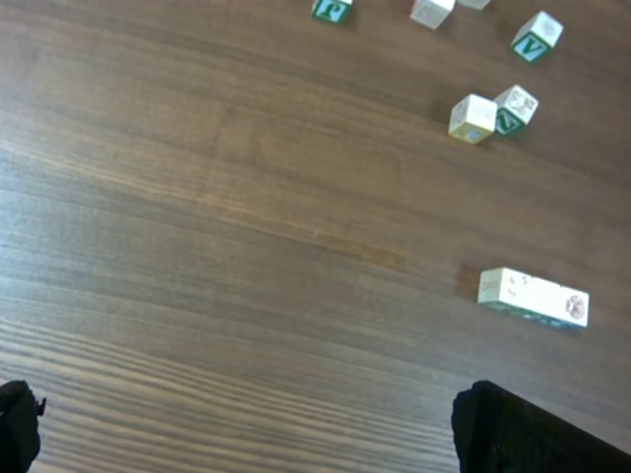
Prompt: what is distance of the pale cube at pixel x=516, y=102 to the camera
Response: ~16.6 in

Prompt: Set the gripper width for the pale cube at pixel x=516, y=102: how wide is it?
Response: ~1.4 in

